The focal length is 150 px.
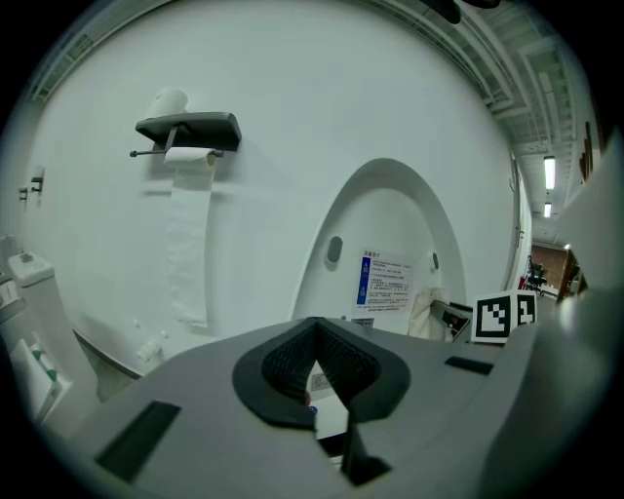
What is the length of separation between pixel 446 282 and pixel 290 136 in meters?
0.543

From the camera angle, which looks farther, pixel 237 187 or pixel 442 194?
pixel 442 194

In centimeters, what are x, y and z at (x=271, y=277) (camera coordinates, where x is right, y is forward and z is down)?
(-11.0, 37.6, 7.5)

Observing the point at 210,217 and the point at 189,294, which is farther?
the point at 210,217

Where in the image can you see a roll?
(171, 98)

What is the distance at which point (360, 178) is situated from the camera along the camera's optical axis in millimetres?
228

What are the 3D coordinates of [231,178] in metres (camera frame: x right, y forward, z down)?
(-0.202, 0.317, -0.174)

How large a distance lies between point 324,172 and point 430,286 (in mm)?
386

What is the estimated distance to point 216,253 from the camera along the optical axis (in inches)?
13.27

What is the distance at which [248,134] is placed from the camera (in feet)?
1.002

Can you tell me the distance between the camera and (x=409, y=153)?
0.408 metres

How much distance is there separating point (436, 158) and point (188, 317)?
98.4cm

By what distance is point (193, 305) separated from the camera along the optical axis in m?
0.282

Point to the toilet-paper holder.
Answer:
(190, 128)

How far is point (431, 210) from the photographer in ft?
0.904

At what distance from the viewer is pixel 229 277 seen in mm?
353

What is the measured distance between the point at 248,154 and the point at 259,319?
17.58 inches

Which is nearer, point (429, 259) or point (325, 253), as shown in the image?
point (325, 253)

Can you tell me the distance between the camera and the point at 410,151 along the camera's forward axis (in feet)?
1.340
